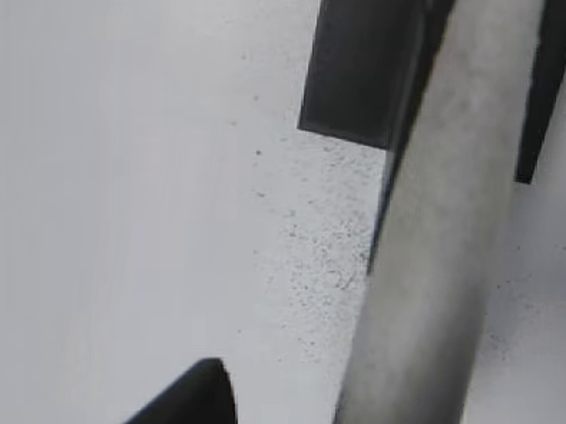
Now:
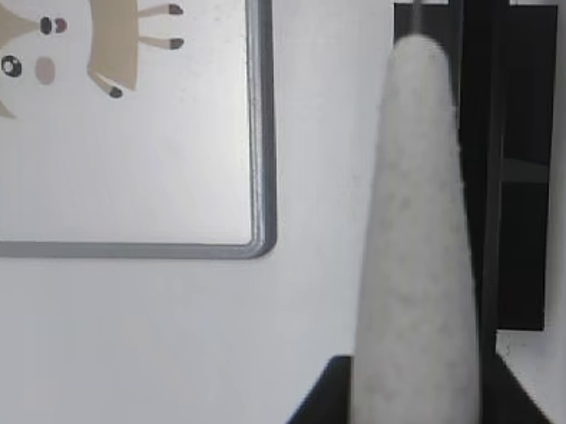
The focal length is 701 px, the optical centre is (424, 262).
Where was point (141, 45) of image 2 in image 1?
out of view
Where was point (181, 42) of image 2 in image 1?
out of view
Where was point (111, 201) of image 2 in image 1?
out of view
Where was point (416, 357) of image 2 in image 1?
moved
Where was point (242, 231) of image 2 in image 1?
out of view
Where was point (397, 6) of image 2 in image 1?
out of view
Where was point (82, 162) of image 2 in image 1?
out of view
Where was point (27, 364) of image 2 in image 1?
out of view
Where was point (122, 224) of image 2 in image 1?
out of view
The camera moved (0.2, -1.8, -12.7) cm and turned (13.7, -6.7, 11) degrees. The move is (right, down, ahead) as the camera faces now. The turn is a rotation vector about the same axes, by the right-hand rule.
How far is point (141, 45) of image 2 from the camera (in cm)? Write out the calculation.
Match in image 1: out of view, so can't triangulate
Depth by eye ≈ 34.3 cm
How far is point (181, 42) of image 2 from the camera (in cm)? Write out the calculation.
Match in image 1: out of view, so can't triangulate
Depth by eye ≈ 34.2 cm
